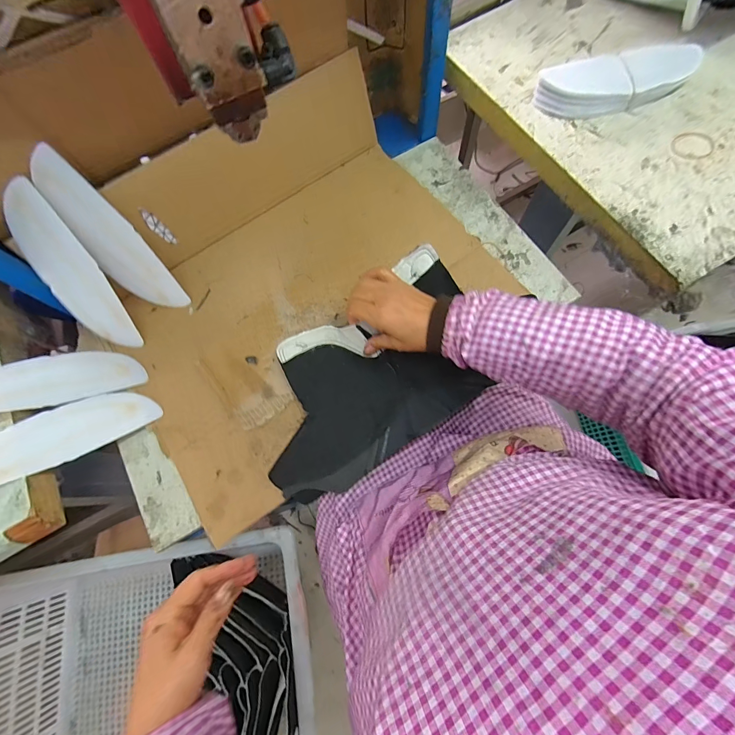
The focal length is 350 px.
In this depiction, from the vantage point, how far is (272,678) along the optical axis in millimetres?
512

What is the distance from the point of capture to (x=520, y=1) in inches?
23.01

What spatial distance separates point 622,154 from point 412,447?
0.518 m

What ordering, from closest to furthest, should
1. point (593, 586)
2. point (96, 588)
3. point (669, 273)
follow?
point (593, 586) → point (669, 273) → point (96, 588)

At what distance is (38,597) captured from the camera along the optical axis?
65.9cm

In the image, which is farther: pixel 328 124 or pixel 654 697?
pixel 328 124

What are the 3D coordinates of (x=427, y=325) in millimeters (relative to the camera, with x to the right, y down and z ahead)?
(65, -46, 375)

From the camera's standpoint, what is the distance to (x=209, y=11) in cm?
15.7

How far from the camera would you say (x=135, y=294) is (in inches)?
20.01

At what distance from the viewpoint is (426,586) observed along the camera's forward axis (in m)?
0.256

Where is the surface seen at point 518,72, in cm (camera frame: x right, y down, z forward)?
(23.5, -45.9, 53.8)

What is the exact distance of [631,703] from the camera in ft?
0.449

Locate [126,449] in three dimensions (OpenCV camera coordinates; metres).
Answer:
(-0.324, 0.111, 0.466)

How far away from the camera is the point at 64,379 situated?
46.1 cm

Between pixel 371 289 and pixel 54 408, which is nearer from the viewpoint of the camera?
pixel 371 289

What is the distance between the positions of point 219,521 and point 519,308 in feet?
1.383

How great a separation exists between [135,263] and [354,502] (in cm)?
45.8

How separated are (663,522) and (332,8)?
631 mm

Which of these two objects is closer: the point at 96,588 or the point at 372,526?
the point at 372,526

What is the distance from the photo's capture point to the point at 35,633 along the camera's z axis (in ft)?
2.114

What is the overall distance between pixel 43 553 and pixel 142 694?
0.867m

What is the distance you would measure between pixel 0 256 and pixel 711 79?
1013 millimetres

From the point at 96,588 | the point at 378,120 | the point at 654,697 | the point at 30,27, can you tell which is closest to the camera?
the point at 654,697
